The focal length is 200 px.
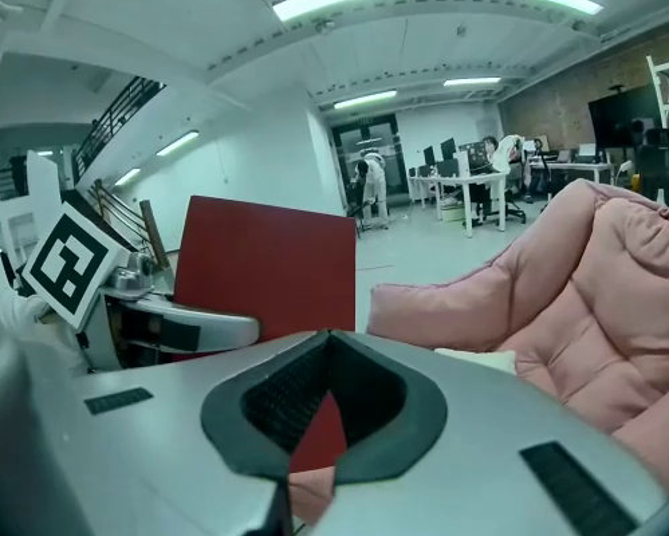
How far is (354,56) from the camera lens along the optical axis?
6.505ft

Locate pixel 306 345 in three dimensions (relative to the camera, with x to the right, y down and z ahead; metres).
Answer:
(-0.014, 0.038, 0.098)

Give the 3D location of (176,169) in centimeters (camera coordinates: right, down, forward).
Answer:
(-335.0, -195.6, 326.5)

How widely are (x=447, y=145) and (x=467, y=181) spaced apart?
78.0 cm

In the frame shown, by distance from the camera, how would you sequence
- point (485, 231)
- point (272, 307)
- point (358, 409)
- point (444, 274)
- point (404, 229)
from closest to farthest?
point (358, 409)
point (272, 307)
point (444, 274)
point (485, 231)
point (404, 229)

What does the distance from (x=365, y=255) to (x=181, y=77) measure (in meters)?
3.177

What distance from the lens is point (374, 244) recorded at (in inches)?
109.68

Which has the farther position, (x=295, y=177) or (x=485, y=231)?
(x=295, y=177)

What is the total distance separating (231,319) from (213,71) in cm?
318.9

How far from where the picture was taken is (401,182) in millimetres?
4465

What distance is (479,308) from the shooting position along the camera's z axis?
0.458m

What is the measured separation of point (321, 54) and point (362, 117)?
2384 mm

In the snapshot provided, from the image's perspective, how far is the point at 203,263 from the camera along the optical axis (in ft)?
0.451

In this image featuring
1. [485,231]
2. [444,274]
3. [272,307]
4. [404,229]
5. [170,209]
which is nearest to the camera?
[272,307]

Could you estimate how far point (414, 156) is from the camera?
414.0 cm

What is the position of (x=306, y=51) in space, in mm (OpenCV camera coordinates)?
(-365, -2757, 1712)

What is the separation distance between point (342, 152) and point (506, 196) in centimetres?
362.4

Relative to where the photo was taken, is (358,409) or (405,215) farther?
(405,215)

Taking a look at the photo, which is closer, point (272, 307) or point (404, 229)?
point (272, 307)

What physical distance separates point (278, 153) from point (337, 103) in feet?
4.592

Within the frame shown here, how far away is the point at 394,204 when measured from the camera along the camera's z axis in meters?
4.546

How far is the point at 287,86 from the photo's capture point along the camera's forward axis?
8.153 feet

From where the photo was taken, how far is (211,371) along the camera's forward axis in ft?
0.217
